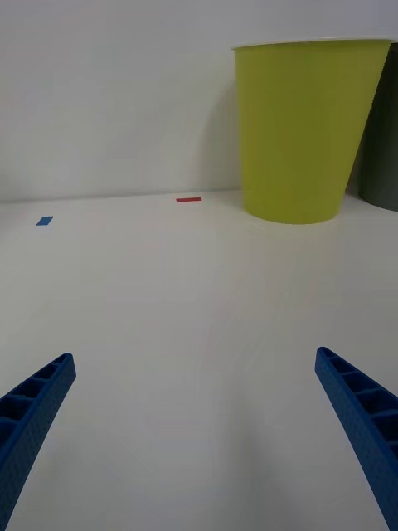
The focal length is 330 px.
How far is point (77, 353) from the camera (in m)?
0.28
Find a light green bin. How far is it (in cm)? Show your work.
Position in the image: (302, 126)
Edges: (312, 42), (321, 221)
Size in the image = sqrt((321 - 312)^2 + (221 - 42)^2) = 179 px
Actual size ≈ 22.9 cm
Depth = focal length * actual size / size in the image = 330 * 22.9 / 179 = 42.2 cm
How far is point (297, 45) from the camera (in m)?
0.36
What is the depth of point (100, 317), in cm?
31.5
